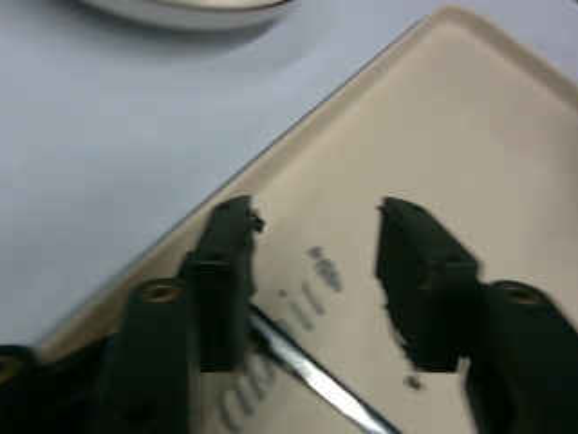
**depth from camera for the spot at (37,183)
I need it in cm. Answer in a sentence.**
The estimated depth of the spot at (37,183) from the camera is 13.3 centimetres.

**Need to know the nearer one: the spoon handle @ (322,384) or the spot at (111,109). Answer in a sentence.**
Between the spot at (111,109) and the spoon handle @ (322,384), the nearer to the camera turns out to be the spoon handle @ (322,384).

**quick q: the spot at (262,185) under 9 centimetres from the cam?**
Nope

**The spot at (418,122) farther than the spot at (197,161) by (cm)? Answer in a sentence.**
Along the viewing axis, the spot at (418,122) lies beyond the spot at (197,161) by 6.0 centimetres.

**Is the spot at (302,165) nearer the camera than the spot at (544,181) is?**
Yep

**What's the distance between the spoon handle @ (322,384) and the spot at (197,161) (cm)? Answer in a sentence.**
The distance separating the spoon handle @ (322,384) and the spot at (197,161) is roughly 9.7 centimetres.

**Distance from the spot at (37,183) to the spot at (111,109) (cm)? Answer in a sentence.**
The distance separating the spot at (111,109) and the spot at (37,183) is roughly 4.4 centimetres.

**Distance from the spot at (302,165) to the spot at (262,185) (cm)? Answer in a sentence.**
The spot at (262,185) and the spot at (302,165) are 2.5 centimetres apart.

